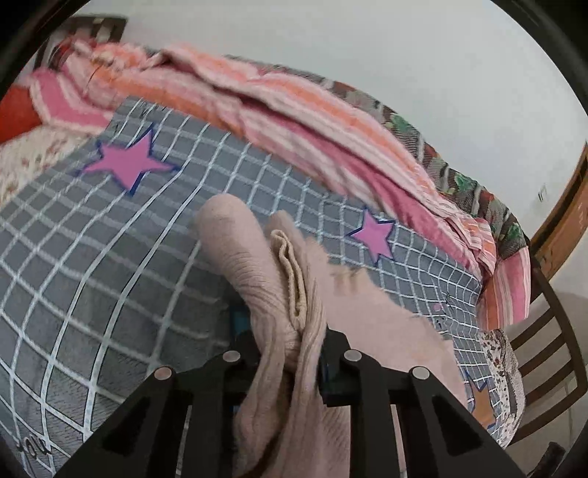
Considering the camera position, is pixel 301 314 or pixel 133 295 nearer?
pixel 301 314

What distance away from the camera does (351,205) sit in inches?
16.50

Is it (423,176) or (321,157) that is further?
(423,176)

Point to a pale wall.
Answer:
(404,66)

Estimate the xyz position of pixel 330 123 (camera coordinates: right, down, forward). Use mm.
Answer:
(74, -244, 362)

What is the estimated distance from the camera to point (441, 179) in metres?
0.533

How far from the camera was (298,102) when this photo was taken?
13.59 inches

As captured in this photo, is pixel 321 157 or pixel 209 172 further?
pixel 321 157

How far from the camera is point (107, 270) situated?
154 millimetres

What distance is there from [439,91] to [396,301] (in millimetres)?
621

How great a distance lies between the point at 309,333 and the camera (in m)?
0.091

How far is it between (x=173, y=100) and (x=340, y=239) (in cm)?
41.9

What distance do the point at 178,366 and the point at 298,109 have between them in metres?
0.414

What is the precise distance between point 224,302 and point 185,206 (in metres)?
0.151

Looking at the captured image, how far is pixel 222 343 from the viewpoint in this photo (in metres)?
0.170

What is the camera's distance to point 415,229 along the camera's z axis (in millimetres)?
447

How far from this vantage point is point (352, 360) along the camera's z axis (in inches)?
3.00

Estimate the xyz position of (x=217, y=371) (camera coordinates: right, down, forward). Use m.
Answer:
(-0.027, 0.042, 0.071)
